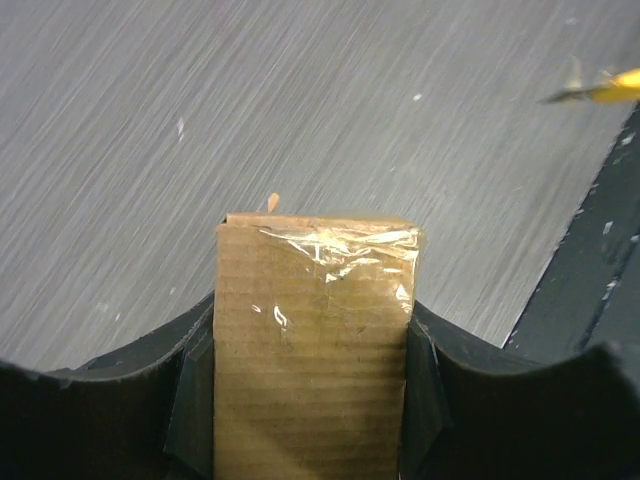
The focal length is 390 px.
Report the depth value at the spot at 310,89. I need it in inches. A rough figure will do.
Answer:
approximately 16 in
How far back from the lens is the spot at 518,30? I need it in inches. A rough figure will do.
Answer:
approximately 16 in
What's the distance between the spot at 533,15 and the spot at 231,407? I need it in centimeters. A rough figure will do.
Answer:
approximately 49 cm
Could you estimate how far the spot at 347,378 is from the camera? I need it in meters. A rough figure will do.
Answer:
approximately 0.10 m
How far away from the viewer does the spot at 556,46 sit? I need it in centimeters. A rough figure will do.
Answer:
approximately 40 cm
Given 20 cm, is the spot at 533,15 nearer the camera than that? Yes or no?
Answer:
no
